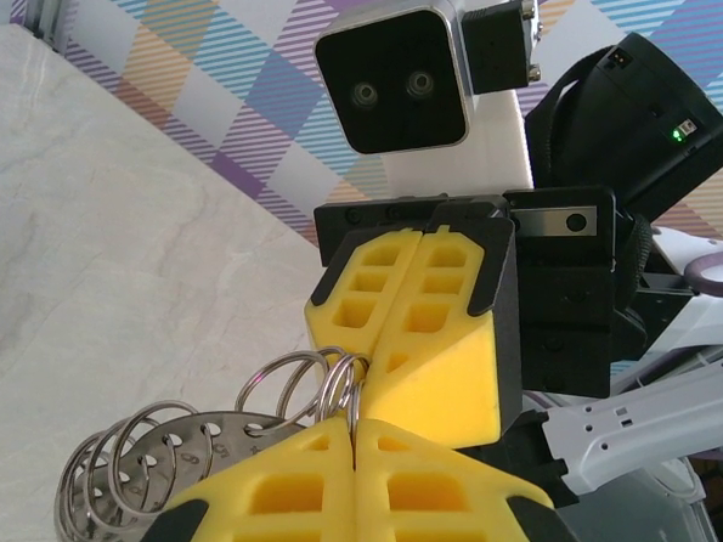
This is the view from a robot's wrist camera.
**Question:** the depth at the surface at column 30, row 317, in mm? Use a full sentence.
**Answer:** The surface at column 30, row 317 is at a depth of 382 mm.

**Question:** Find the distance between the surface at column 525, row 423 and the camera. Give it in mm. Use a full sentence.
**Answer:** The camera sees the surface at column 525, row 423 at a depth of 440 mm.

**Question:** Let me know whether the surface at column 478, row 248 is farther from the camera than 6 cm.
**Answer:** Yes.

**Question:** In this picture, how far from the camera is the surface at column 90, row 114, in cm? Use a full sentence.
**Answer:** Along the camera's viewing axis, the surface at column 90, row 114 is 57.8 cm out.

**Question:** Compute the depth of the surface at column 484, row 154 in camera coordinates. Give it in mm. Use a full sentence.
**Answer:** The estimated depth of the surface at column 484, row 154 from the camera is 160 mm.

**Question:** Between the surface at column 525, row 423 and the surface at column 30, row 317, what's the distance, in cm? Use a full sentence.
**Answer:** Measured in 3D, the distance from the surface at column 525, row 423 to the surface at column 30, row 317 is 43.7 cm.

